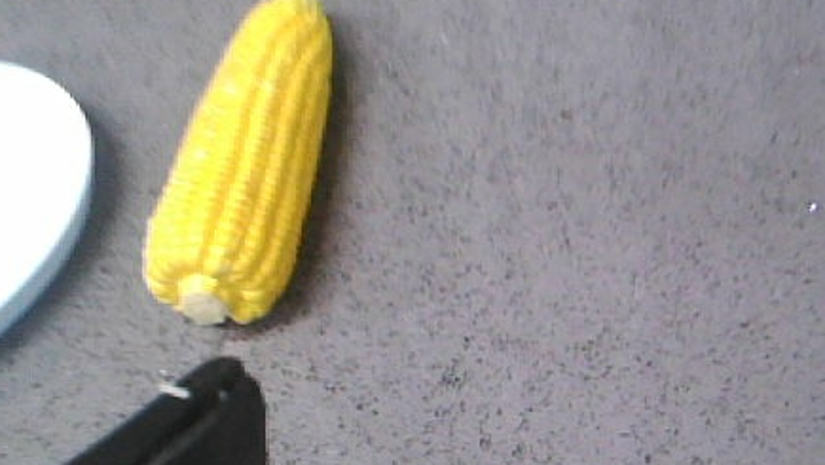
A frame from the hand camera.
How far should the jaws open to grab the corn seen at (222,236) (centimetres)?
About 4.9 cm across.
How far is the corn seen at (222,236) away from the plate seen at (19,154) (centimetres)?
approx 15.1 cm
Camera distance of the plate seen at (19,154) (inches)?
Looks like 16.0 in.
